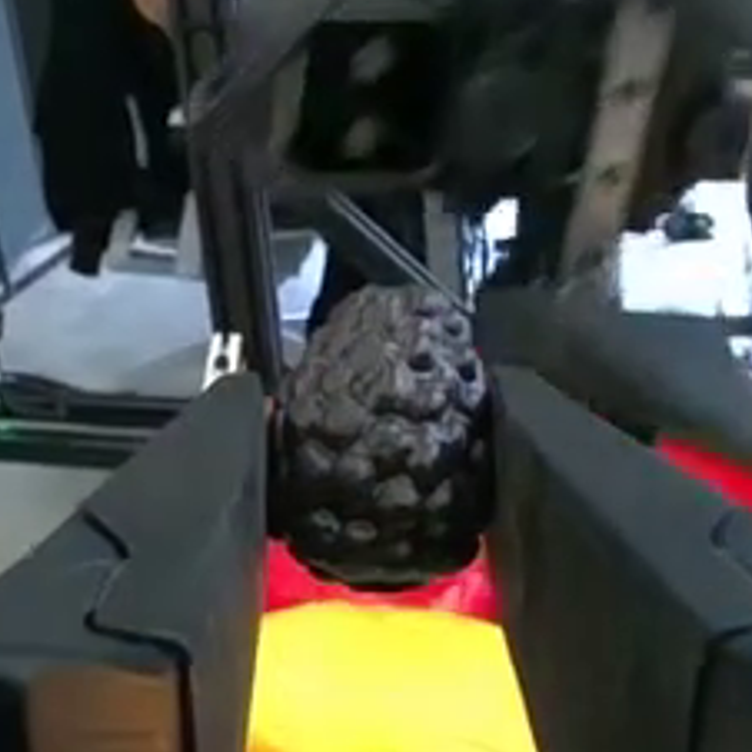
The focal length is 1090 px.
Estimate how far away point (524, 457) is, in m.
0.091
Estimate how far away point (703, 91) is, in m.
0.235
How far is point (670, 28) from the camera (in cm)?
22.1
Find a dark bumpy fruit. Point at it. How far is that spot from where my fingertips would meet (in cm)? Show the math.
Where the fingertips would meet: pixel (394, 432), depth ≈ 10.9 cm
Dark bumpy fruit: pixel (387, 490), depth ≈ 9.5 cm
Forward = object depth - fingertip depth = 9.5 - 10.9 = -1.4 cm
Right of the fingertips ≈ -0.2 cm
Down from the fingertips ≈ 0.3 cm
Straight-line distance = sqrt(forward^2 + right^2 + down^2) = sqrt((-1.4)^2 + (-0.2)^2 + 0.3^2) = 1.4 cm
